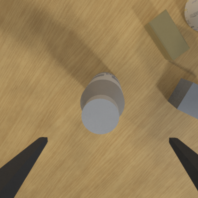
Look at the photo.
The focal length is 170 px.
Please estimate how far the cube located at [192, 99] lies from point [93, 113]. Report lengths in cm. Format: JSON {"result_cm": 14.6}
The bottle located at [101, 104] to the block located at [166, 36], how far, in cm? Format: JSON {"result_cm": 13.1}
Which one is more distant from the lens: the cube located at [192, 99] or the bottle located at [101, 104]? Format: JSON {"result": "cube"}
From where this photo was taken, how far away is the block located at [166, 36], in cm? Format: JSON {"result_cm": 20.4}
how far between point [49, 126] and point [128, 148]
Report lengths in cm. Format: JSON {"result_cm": 13.1}
